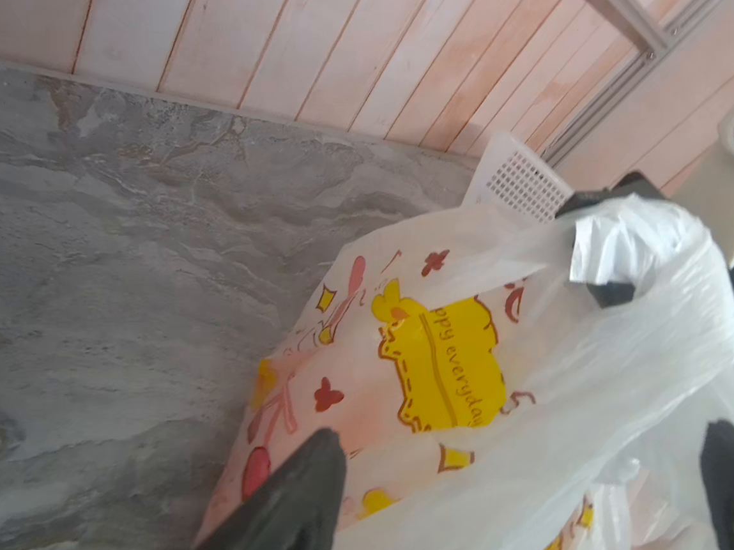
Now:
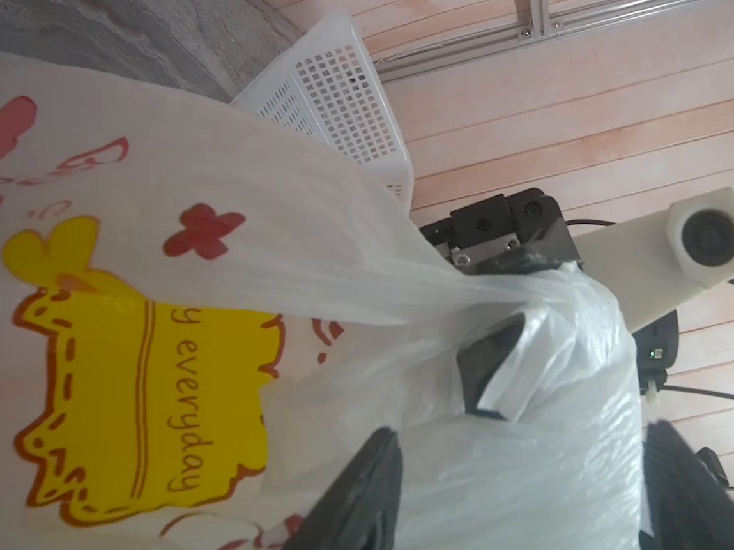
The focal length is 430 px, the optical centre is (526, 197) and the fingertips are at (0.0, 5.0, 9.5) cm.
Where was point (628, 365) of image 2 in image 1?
[702, 246]
